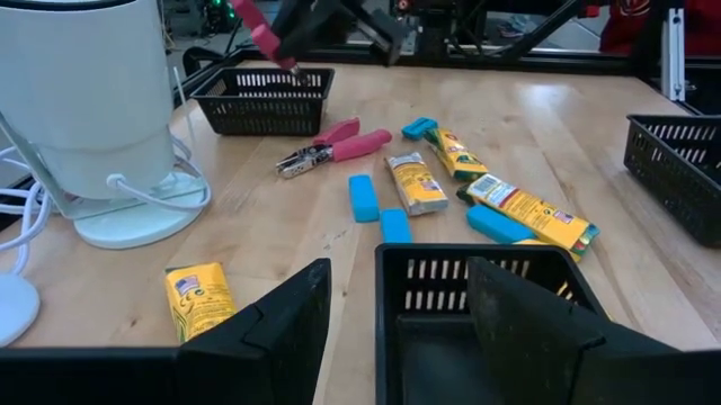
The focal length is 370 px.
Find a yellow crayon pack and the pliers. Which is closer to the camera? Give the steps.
Yellow crayon pack: pixel (561, 230), depth ≈ 29.3 cm
Pliers: pixel (339, 146), depth ≈ 40.9 cm
Depths: 29.3 < 40.9
Closer: yellow crayon pack
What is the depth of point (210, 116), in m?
0.44
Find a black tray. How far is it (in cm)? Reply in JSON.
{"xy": [432, 371], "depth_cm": 21.5}
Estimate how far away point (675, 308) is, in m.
0.25
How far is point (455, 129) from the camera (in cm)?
48.0
